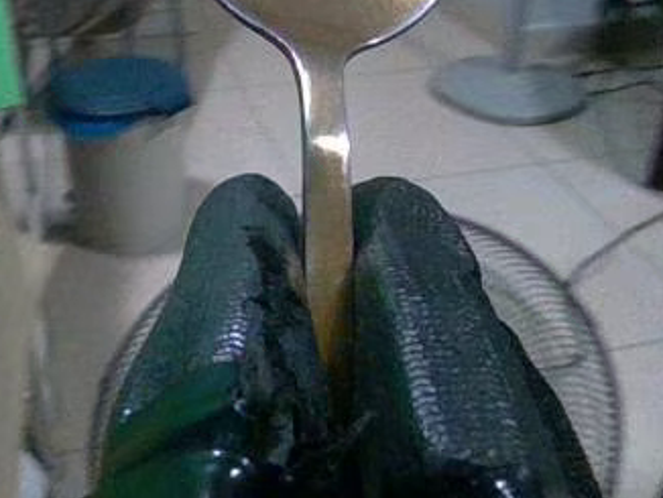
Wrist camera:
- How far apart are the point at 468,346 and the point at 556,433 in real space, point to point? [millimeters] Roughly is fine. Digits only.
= 9
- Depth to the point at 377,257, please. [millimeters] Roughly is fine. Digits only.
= 79
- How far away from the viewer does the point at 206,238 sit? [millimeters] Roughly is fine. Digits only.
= 84
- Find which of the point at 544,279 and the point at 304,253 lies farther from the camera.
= point at 544,279
